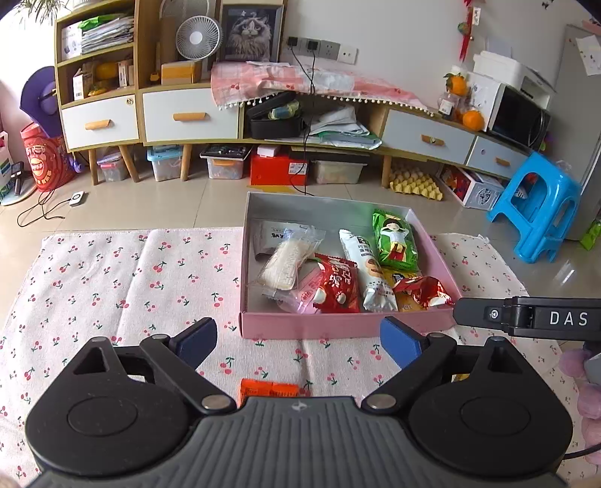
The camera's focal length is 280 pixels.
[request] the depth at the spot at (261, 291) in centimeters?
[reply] Looking through the camera, the spot at (261, 291) is about 27.0 centimeters away.
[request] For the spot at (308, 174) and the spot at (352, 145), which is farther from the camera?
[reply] For the spot at (308, 174) versus the spot at (352, 145), the deeper object is the spot at (308, 174).
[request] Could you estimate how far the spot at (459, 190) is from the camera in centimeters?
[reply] The picture puts the spot at (459, 190) at a depth of 126.0 centimeters.
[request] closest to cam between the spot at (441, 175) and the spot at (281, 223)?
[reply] Of the spot at (441, 175) and the spot at (281, 223), the shallower in depth is the spot at (281, 223).
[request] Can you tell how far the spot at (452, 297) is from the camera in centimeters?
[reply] The distance between the lens and the spot at (452, 297) is 30.0 centimeters.
